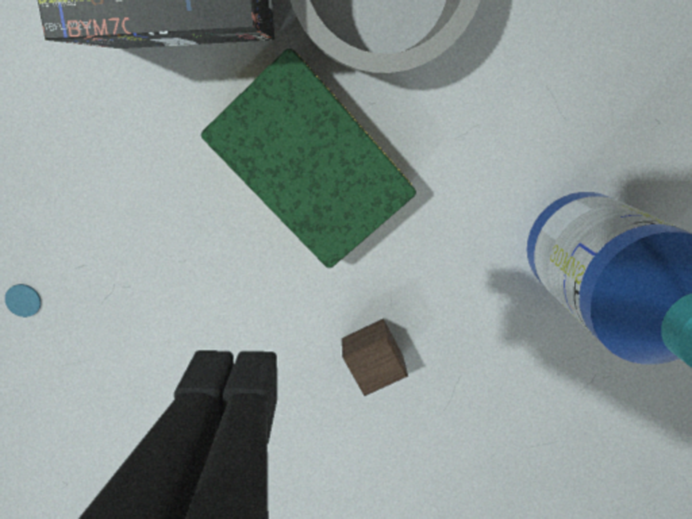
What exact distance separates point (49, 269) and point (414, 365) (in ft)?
0.766

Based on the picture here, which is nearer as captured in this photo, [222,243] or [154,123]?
[154,123]

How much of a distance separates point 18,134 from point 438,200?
24.3cm

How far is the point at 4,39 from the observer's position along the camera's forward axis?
32.4 centimetres

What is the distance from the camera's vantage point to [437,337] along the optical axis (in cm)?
38.2

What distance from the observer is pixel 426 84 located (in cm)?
33.6

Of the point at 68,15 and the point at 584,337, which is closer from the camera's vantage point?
the point at 68,15

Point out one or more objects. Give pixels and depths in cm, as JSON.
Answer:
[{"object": "bottle", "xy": [618, 275], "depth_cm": 26.5}, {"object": "cube", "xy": [373, 357], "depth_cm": 35.3}, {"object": "coin", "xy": [22, 300], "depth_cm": 36.6}, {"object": "sponge", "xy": [308, 160], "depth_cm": 31.8}]

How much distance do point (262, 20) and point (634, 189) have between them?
0.235 metres

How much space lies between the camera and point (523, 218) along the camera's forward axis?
14.18 inches

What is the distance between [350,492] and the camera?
41.6 centimetres

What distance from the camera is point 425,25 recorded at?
327mm

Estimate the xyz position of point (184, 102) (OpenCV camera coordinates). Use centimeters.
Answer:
(-9.0, -8.8, 33.6)

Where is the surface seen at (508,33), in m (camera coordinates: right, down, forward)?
(0.089, -0.124, 0.329)

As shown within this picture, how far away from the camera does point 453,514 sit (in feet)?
1.388

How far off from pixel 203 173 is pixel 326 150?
0.079m

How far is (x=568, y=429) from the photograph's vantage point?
40.4cm

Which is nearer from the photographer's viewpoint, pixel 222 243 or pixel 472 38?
pixel 472 38
